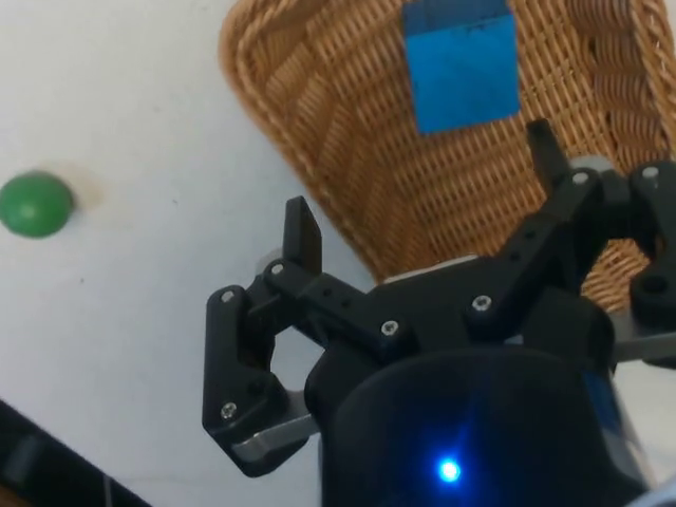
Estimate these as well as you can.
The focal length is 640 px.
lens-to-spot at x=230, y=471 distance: 25.9 in.
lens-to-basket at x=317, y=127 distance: 13.8 in.
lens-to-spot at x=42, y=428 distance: 24.6 in.
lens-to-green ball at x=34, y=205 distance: 16.0 in.
